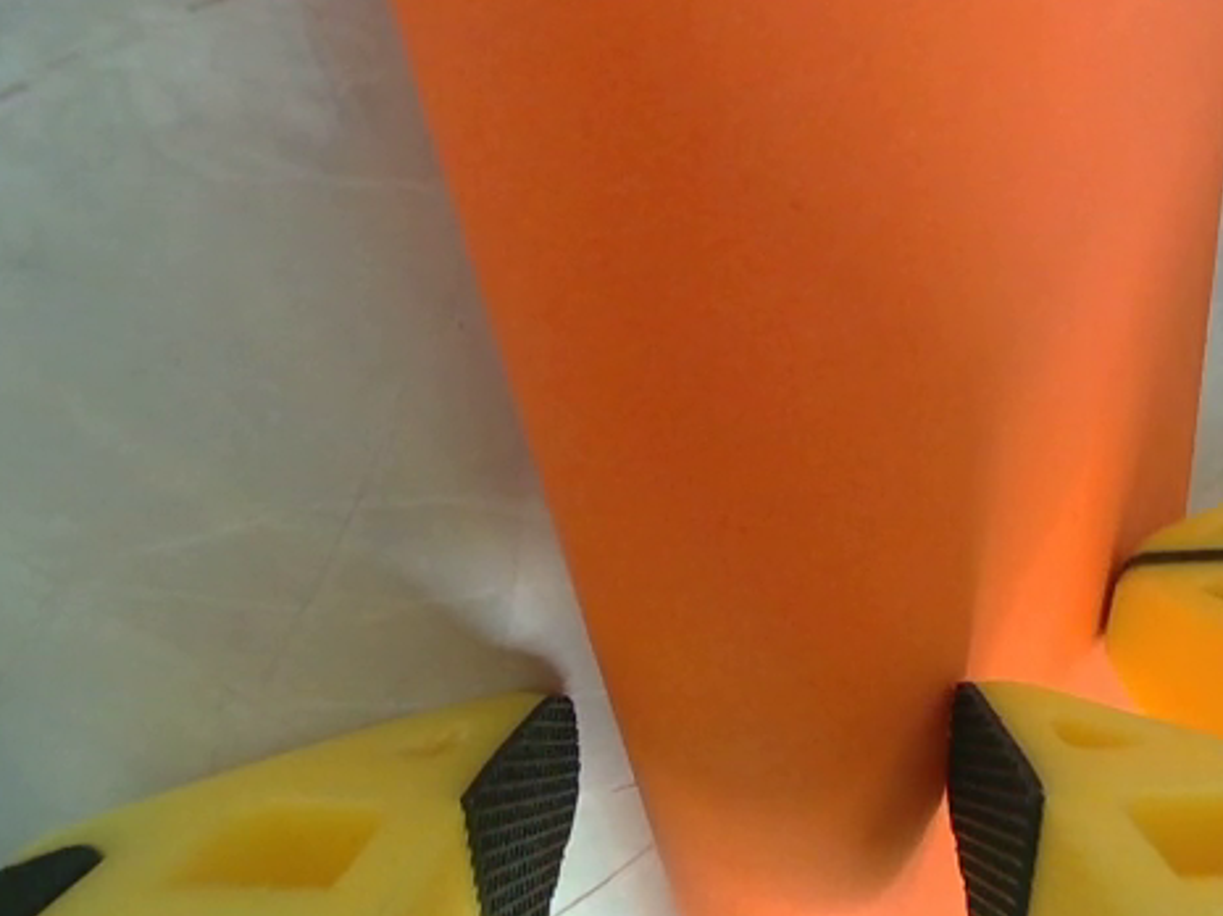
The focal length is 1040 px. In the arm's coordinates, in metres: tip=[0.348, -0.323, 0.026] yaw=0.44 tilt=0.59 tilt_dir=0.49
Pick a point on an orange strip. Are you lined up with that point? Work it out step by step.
Orange strip: at (821, 25)
Spot straight below the gripper: (714, 696)
Error right in the image ≈ 0.009 m
Error up in the image ≈ 0.060 m
Image right, in the arm's axes = (cos(yaw), sin(yaw)) = (cos(0.44), sin(0.44)) = (0.905, 0.426)
Image up, in the arm's axes = (-sin(yaw), cos(yaw)) = (-0.426, 0.905)
Move = error right × image right + error up × image up = 0.009 × (0.905, 0.426) + 0.060 × (-0.426, 0.905) = (-0.017, 0.058) m
Goal = tip + move = (0.348, -0.323) + (-0.017, 0.058) = (0.331, -0.265) m
Length of the move = √((-0.017)² + 0.058²) = 0.060 m
Lined up (within 0.02 m)? 0.060 ≥ 0.02, so no
